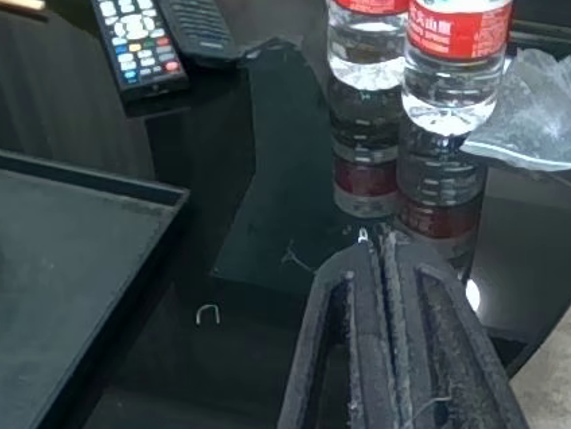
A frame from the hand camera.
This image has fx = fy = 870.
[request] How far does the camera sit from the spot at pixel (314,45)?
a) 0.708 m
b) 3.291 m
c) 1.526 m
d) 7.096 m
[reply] a) 0.708 m
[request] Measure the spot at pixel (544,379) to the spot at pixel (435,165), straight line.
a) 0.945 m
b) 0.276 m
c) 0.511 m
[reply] c) 0.511 m
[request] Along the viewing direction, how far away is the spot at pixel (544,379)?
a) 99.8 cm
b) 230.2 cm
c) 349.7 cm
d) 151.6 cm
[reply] a) 99.8 cm
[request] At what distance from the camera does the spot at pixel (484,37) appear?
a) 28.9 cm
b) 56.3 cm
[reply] b) 56.3 cm
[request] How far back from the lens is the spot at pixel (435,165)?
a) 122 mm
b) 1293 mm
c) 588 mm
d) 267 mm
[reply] c) 588 mm
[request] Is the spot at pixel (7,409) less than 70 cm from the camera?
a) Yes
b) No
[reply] a) Yes
